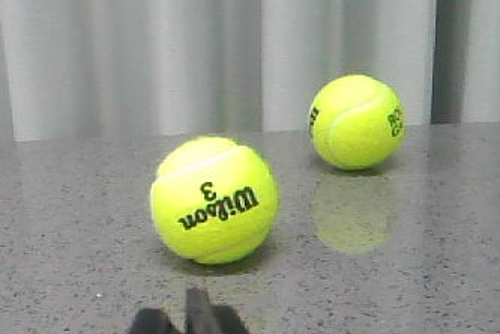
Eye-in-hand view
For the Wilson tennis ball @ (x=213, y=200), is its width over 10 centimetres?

no

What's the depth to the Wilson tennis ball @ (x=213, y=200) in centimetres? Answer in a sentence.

I'd say 36.5 centimetres.

